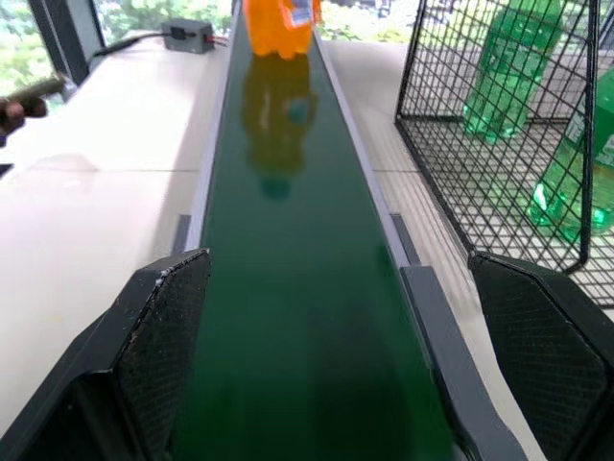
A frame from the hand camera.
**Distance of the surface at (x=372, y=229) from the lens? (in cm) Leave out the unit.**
19.9

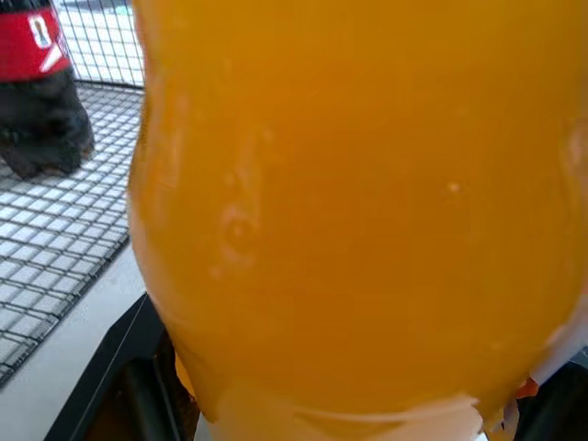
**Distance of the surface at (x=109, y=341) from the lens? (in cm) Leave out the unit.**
6.5

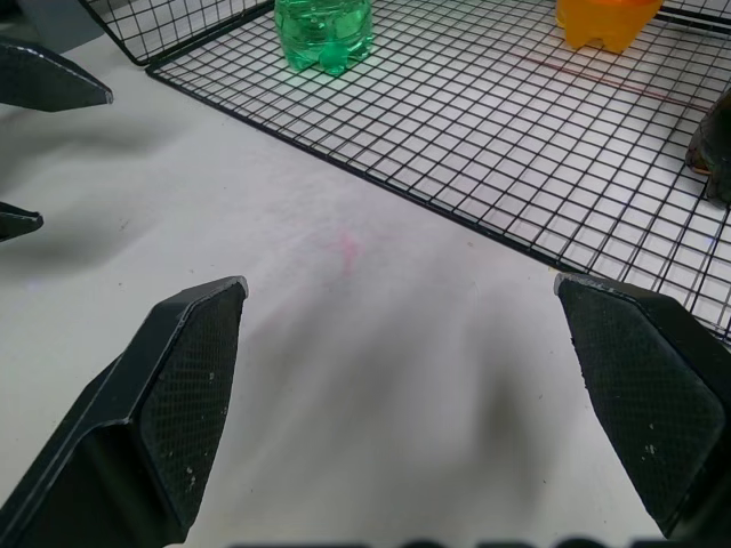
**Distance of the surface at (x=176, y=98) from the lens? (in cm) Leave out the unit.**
28.5

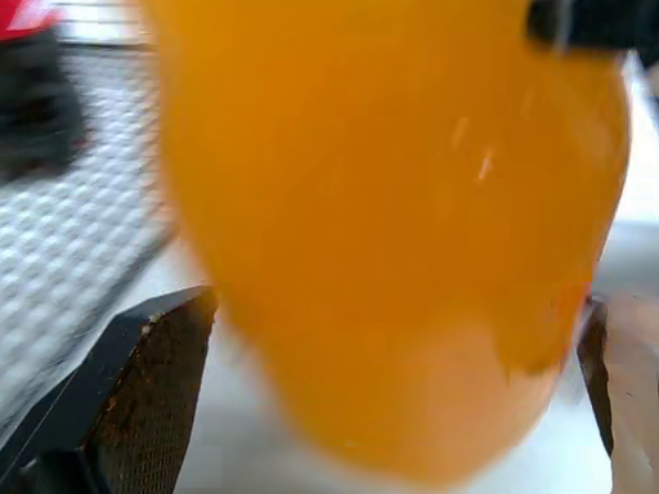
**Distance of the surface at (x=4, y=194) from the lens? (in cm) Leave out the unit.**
25.3

